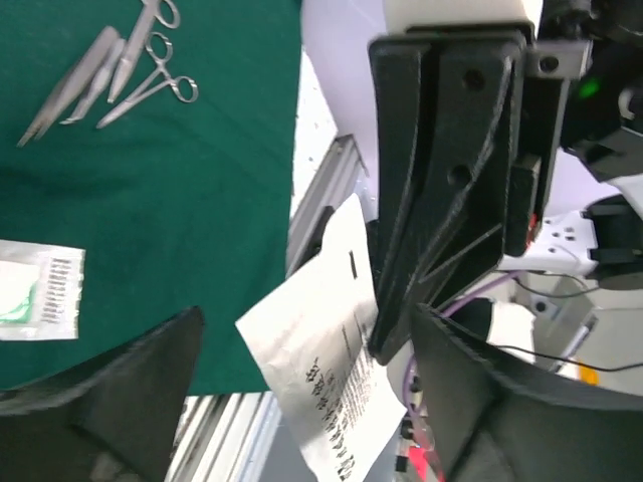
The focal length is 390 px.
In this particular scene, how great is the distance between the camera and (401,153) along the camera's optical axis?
15.2cm

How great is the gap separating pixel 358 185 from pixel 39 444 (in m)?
0.719

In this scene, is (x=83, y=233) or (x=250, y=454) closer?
(x=83, y=233)

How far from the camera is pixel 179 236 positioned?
348 mm

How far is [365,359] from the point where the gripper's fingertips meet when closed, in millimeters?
34

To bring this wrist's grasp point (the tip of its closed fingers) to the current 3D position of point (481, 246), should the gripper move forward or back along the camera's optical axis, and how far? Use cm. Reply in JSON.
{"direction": "forward", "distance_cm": 3.5}

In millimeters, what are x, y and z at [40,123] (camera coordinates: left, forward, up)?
(188, 253, 79)

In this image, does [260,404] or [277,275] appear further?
[277,275]

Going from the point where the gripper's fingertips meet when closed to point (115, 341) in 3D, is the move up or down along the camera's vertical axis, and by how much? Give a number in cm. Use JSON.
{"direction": "down", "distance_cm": 4.7}

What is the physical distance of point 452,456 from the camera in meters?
0.096

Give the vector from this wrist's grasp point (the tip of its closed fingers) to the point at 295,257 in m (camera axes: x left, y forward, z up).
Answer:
(0.035, 0.381, 0.007)

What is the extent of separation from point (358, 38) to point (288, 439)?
593mm

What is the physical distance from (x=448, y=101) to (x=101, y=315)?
0.266m

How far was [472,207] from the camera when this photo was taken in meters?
0.172

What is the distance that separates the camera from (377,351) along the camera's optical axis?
0.158 metres

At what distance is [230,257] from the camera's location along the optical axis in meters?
0.405

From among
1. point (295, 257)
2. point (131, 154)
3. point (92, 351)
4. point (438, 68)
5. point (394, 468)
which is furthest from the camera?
point (394, 468)

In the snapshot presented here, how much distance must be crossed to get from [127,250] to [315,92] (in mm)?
444

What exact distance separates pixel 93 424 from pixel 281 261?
1.370ft

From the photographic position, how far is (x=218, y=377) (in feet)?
1.210

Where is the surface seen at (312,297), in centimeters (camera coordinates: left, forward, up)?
(0.5, 12.3, -1.7)

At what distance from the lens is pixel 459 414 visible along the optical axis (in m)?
0.091

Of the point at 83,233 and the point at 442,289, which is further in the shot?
the point at 83,233

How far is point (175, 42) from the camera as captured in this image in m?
0.367

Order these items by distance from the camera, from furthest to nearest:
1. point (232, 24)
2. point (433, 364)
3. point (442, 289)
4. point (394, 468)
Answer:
point (394, 468)
point (232, 24)
point (442, 289)
point (433, 364)

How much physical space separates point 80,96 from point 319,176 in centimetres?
39.0

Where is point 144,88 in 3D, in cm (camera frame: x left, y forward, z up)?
(15.6, 33.0, 13.2)
